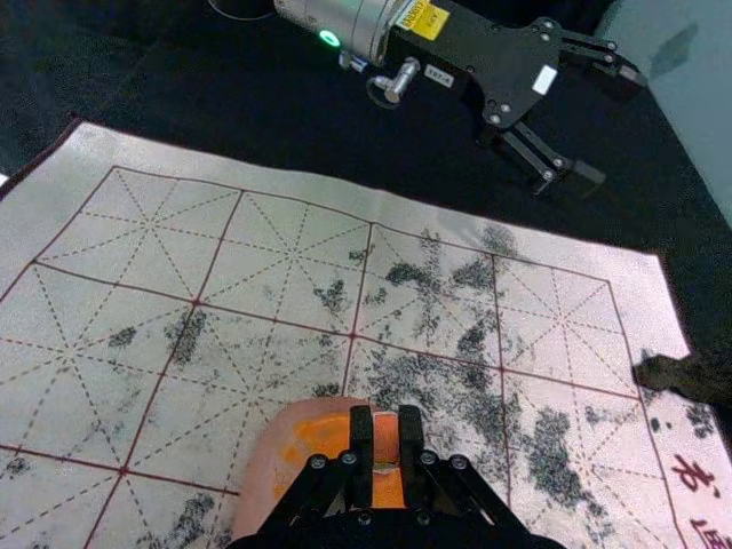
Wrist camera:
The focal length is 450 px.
Quick one: depth of the block at column 388, row 432?
A) 91 mm B) 478 mm C) 275 mm D) 158 mm
D)
Who's closer to the camera, point column 509, row 68 or the pinkish dish at column 272, row 452?
A) the pinkish dish at column 272, row 452 B) point column 509, row 68
A)
what is distance of point column 612, row 432 to the camera
A) 278 mm B) 149 mm
A)
Which would the camera see as farther away: point column 32, row 447 or point column 408, row 335?
A) point column 32, row 447 B) point column 408, row 335
B)
Tell me how far into the scene point column 347, row 363 sits, measured from the camera.
A) 138 mm B) 272 mm C) 381 mm D) 194 mm
B)
Determine whether point column 569, row 299 is positioned at a distance of less than 200 mm from the camera.
A) Yes B) No
B)
Is the separation between point column 87, row 185 and the camera under 130 mm?
A) No B) Yes
A)
